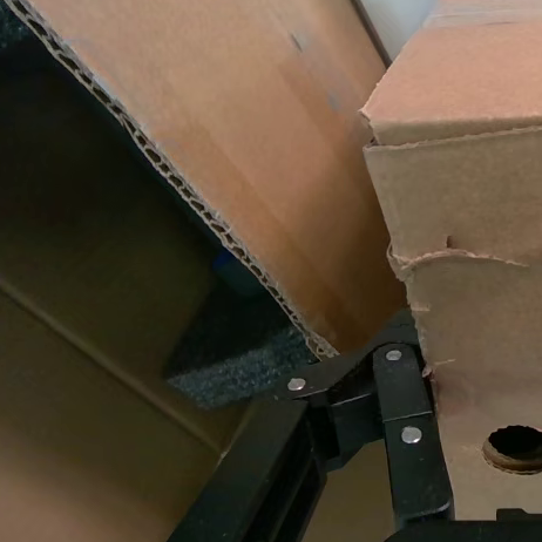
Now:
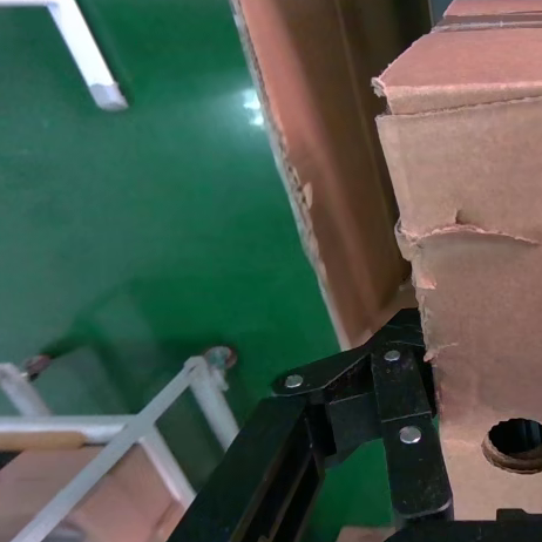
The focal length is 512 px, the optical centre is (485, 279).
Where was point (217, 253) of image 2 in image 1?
hidden
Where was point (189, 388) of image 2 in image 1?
hidden
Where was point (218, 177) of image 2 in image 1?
hidden
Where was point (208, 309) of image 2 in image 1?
hidden
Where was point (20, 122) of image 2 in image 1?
out of view
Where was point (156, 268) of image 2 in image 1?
hidden
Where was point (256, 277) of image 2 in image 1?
hidden
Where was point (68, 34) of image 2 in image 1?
out of view
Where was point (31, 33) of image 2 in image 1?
out of view
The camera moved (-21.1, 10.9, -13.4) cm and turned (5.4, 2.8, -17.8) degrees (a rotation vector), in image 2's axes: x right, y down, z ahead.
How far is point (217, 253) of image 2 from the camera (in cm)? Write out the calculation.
In image 1: hidden, so can't triangulate
Depth by eye ≈ 143.3 cm
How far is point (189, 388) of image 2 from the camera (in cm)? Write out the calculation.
In image 1: hidden, so can't triangulate
Depth by eye ≈ 148.1 cm
